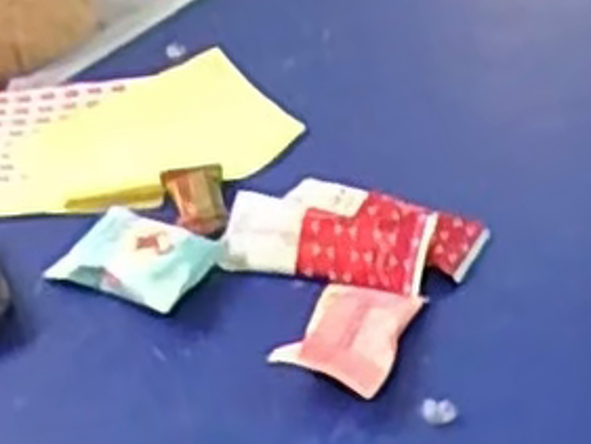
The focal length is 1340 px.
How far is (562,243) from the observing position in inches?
22.63

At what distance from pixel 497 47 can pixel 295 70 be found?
0.357 feet

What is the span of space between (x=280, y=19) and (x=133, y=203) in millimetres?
167

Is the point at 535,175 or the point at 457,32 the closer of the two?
the point at 535,175

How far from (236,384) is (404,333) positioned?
0.068 m

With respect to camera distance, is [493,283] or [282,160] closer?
[493,283]

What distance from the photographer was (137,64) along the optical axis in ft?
2.308

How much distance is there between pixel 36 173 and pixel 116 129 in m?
0.045

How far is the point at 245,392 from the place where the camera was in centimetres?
51.1

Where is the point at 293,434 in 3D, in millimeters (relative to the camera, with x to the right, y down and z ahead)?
(0, 78, 496)

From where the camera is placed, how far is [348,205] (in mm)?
592

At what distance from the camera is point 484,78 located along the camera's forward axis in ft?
2.226

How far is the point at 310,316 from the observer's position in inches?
21.01

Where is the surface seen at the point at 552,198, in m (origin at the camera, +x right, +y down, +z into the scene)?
(0.116, -0.010, 0.596)

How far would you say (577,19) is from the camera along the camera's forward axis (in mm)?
721

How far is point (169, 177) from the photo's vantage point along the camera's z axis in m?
0.614

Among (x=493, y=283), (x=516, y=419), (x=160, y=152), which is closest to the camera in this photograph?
(x=516, y=419)

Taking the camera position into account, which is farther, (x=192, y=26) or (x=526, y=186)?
(x=192, y=26)

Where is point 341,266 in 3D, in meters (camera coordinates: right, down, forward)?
(0.020, 0.019, 0.563)

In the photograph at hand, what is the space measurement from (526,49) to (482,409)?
263mm

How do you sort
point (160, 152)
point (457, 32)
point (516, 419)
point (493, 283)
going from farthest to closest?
point (457, 32)
point (160, 152)
point (493, 283)
point (516, 419)

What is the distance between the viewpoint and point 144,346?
0.545 m

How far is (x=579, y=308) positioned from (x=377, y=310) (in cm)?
8.3
